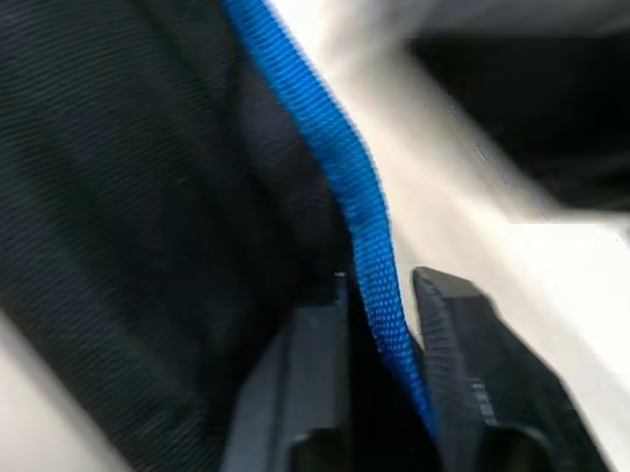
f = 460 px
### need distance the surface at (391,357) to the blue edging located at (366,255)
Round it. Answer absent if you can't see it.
2 centimetres.

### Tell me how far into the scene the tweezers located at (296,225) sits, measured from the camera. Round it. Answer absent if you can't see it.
absent

